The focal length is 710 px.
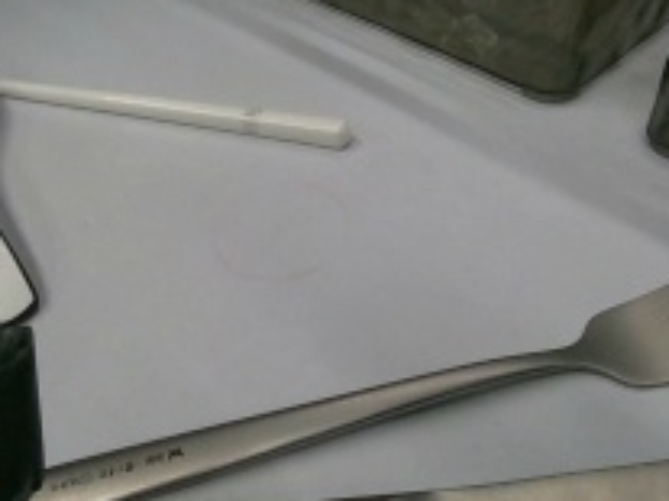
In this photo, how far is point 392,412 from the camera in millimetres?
156

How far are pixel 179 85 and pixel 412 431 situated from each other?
16.1 cm

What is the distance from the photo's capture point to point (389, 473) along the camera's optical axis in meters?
0.148

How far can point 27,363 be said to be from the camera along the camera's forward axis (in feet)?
0.257

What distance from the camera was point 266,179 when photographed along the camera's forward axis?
217mm

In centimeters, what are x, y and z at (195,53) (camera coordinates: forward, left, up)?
(27.2, 5.3, 7.5)

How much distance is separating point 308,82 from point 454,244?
3.62 inches

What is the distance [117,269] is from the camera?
19.6 centimetres

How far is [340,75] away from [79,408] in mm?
146

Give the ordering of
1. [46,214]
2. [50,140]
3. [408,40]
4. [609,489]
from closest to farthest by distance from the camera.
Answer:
[609,489]
[46,214]
[50,140]
[408,40]

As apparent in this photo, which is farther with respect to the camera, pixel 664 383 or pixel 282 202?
pixel 282 202

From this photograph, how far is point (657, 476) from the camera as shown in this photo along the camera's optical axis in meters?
0.141

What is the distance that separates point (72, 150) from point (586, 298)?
0.169m

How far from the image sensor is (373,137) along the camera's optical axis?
0.226m

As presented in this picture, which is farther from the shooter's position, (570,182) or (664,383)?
(570,182)

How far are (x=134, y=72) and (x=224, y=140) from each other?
0.198ft

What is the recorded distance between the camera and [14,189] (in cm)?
22.6

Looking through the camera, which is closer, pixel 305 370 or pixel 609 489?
pixel 609 489

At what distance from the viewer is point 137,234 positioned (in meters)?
0.206

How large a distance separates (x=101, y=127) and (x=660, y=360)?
189 mm

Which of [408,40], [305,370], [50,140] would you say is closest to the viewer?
[305,370]

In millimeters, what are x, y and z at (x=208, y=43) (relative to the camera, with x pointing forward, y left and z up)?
(276, 49, 80)

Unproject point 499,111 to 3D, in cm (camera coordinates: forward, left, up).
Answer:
(22.9, -5.2, 4.4)
